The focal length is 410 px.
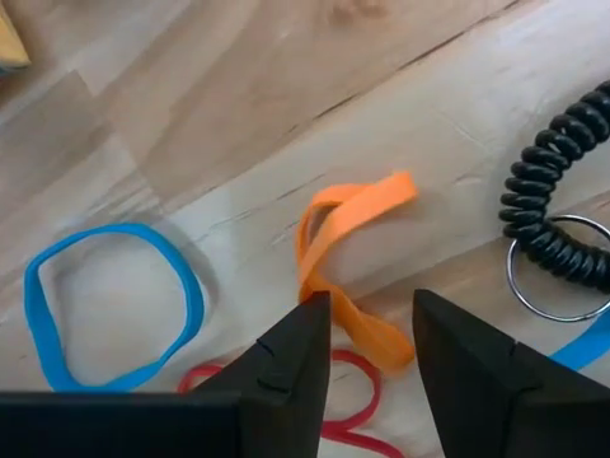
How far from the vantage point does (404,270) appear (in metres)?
0.103

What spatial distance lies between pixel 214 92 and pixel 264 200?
0.028 meters

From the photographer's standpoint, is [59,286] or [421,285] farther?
[59,286]

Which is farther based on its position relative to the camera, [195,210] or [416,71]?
[195,210]

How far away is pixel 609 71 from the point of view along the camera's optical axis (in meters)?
0.079

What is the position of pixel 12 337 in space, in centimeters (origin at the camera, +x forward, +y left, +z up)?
(14.1, 9.6, -3.6)

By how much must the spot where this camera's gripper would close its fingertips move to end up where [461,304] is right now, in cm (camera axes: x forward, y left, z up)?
(-0.6, -2.1, 0.1)

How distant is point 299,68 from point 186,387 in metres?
0.100

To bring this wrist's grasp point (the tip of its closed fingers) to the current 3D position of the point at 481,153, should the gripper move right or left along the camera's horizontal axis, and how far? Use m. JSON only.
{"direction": "right", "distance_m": 0.021}

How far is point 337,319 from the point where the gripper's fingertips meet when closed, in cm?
1.1

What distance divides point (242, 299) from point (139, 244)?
0.107ft

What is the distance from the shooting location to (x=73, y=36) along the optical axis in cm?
10.3

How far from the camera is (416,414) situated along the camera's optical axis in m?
0.116

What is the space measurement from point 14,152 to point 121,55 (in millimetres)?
44

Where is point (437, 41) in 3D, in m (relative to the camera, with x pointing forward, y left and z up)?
(0.085, -0.028, 0.040)

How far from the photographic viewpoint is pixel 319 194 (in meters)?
0.102

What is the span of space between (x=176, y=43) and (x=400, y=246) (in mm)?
72

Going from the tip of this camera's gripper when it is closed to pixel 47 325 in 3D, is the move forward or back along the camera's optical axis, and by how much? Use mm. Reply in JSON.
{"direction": "forward", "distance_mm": 26}

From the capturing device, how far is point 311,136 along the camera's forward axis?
0.321 feet

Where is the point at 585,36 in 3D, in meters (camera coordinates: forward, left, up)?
(0.078, -0.057, 0.039)

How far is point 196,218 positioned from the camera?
112 millimetres

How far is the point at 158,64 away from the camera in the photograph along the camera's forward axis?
0.101 m

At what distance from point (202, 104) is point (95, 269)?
60mm

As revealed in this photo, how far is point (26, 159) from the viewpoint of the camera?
0.118 metres
